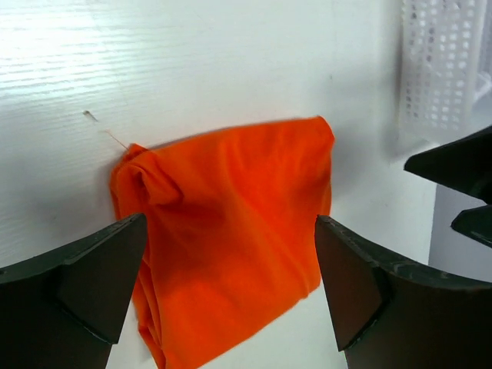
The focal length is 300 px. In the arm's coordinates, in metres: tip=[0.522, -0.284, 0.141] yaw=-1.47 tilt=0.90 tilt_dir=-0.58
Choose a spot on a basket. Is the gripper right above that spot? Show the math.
Basket: at (438, 69)
Where the gripper would land: (163, 191)
Gap right in the image ≈ 0.356 m
Gap up in the image ≈ 0.107 m
Image right, in the arm's axes = (cos(yaw), sin(yaw)) = (cos(-1.47), sin(-1.47)) = (0.101, -0.995)
Image up, in the arm's axes = (-sin(yaw), cos(yaw)) = (0.995, 0.101)
Move = gap right · image right + gap up · image up = 0.356 · (0.101, -0.995) + 0.107 · (0.995, 0.101) = (0.142, -0.343) m
Goal = tip + move = (0.522, -0.284) + (0.142, -0.343) = (0.664, -0.627) m
Distance to move = √(0.142² + (-0.343)²) = 0.371 m
Lined up (within 0.02 m)? 0.371 ≥ 0.02, so no
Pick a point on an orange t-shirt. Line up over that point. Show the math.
Orange t-shirt: at (231, 223)
Where the gripper would land: (163, 191)
Gap right in the image ≈ 0.051 m
Gap up in the image ≈ -0.032 m
Image right, in the arm's axes = (cos(yaw), sin(yaw)) = (cos(-1.47), sin(-1.47)) = (0.101, -0.995)
Image up, in the arm's axes = (-sin(yaw), cos(yaw)) = (0.995, 0.101)
Move = gap right · image right + gap up · image up = 0.051 · (0.101, -0.995) + (-0.032) · (0.995, 0.101) = (-0.027, -0.054) m
Goal = tip + move = (0.522, -0.284) + (-0.027, -0.054) = (0.495, -0.338) m
Distance to move = √((-0.027)² + (-0.054)²) = 0.060 m
Lined up already (within 0.02 m)? 0.060 ≥ 0.02, so no
